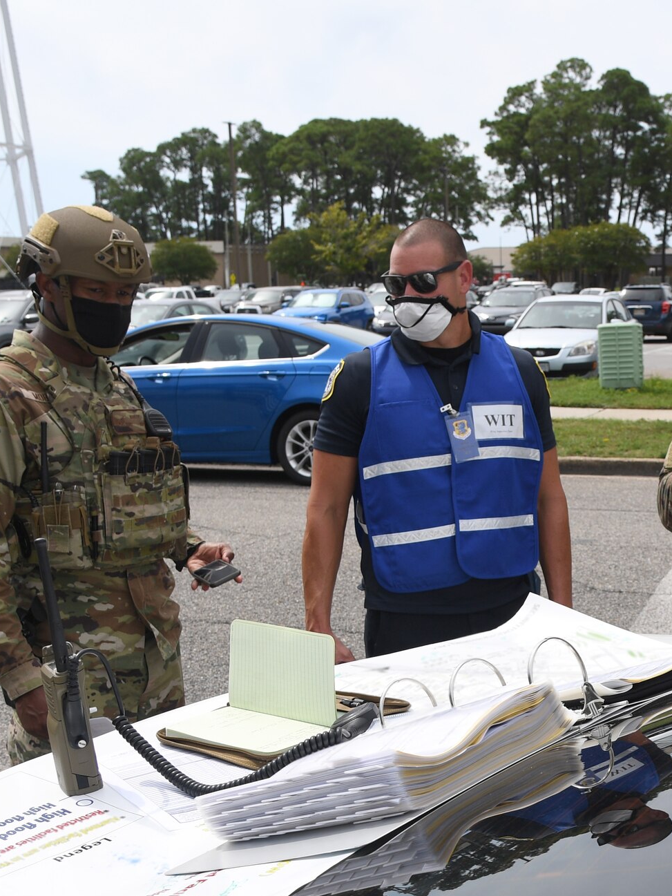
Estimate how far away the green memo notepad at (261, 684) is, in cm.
189.4
